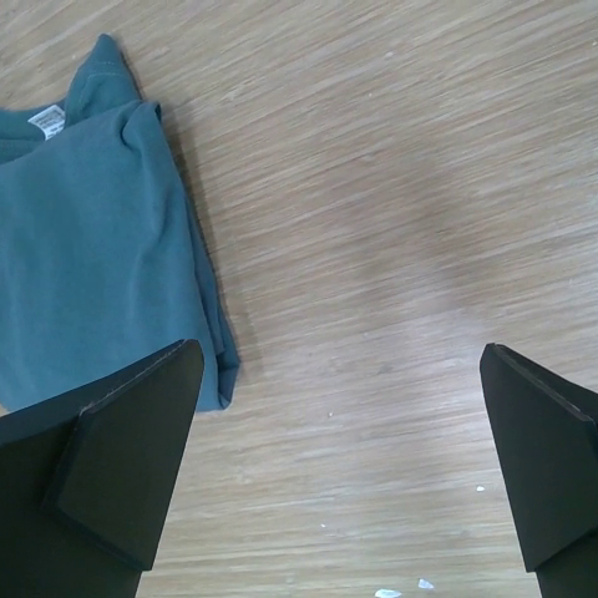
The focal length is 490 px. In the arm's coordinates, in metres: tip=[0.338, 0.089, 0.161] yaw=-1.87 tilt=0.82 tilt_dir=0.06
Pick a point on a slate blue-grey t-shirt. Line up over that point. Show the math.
Slate blue-grey t-shirt: at (84, 273)
Spot straight below the gripper: (431, 302)
Gap right in the image ≈ -0.214 m
Gap up in the image ≈ 0.013 m
Image right, in the arm's axes = (cos(yaw), sin(yaw)) = (cos(-1.87), sin(-1.87)) = (-0.295, -0.956)
Image up, in the arm's axes = (-sin(yaw), cos(yaw)) = (0.956, -0.295)
Move = gap right * image right + gap up * image up = -0.214 * (-0.295, -0.956) + 0.013 * (0.956, -0.295) = (0.076, 0.201) m
New position = tip + move = (0.338, 0.089) + (0.076, 0.201) = (0.414, 0.290) m
Length of the move = sqrt(0.076^2 + 0.201^2) = 0.215 m
Lined up before the move (within 0.02 m)? 0.215 >= 0.02, so no
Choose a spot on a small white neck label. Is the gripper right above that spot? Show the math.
Small white neck label: at (50, 118)
Spot straight below the gripper: (431, 302)
Gap right in the image ≈ -0.269 m
Gap up in the image ≈ 0.121 m
Image right, in the arm's axes = (cos(yaw), sin(yaw)) = (cos(-1.87), sin(-1.87)) = (-0.295, -0.956)
Image up, in the arm's axes = (-sin(yaw), cos(yaw)) = (0.956, -0.295)
Move = gap right * image right + gap up * image up = -0.269 * (-0.295, -0.956) + 0.121 * (0.956, -0.295) = (0.195, 0.221) m
New position = tip + move = (0.338, 0.089) + (0.195, 0.221) = (0.533, 0.310) m
Length of the move = sqrt(0.195^2 + 0.221^2) = 0.295 m
Lined up (within 0.02 m)? 0.295 >= 0.02, so no
